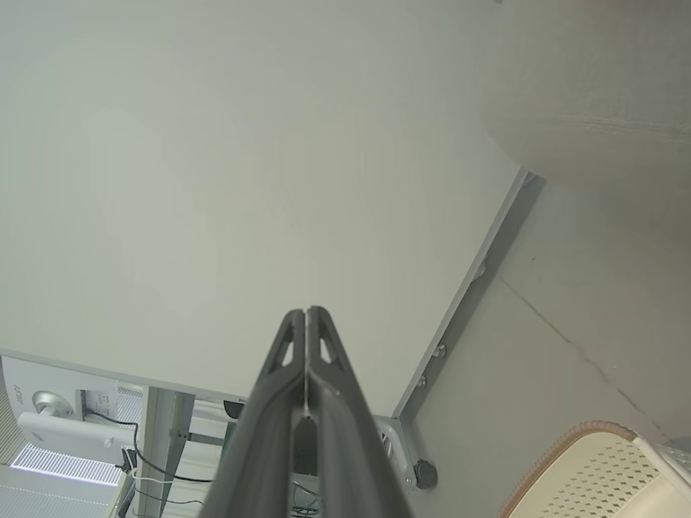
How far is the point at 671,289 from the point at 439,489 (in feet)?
2.004

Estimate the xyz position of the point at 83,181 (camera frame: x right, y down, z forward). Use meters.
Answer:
(-0.486, -0.145, 0.606)

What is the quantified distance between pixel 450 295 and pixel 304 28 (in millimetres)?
605

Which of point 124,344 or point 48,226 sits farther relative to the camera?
point 124,344

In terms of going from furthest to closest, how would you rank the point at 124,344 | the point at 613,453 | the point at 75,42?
1. the point at 124,344
2. the point at 75,42
3. the point at 613,453

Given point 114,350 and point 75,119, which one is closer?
point 75,119

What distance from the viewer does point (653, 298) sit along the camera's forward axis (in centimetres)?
48.7

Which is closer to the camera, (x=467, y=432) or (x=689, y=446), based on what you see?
(x=689, y=446)

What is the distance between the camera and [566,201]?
2.190 feet

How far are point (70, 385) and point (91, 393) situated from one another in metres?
0.086

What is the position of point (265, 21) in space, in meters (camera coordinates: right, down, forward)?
(-0.131, -0.392, 0.567)

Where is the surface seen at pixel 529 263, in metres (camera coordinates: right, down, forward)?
(0.346, 0.009, 0.717)

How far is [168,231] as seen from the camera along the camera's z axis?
67.2 cm

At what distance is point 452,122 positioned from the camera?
67.7 centimetres

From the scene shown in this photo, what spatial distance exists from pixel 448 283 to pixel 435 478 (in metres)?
0.438

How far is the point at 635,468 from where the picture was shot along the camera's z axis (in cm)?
39.9

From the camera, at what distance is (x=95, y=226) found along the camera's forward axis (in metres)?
0.642

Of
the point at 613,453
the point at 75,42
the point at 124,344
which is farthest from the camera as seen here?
the point at 124,344

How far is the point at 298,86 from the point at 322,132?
0.287ft

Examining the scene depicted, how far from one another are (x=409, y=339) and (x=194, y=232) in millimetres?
540

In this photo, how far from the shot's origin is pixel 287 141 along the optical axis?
2.117ft

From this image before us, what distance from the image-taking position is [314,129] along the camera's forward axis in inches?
25.42

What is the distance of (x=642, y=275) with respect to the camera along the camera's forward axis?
50.7 cm
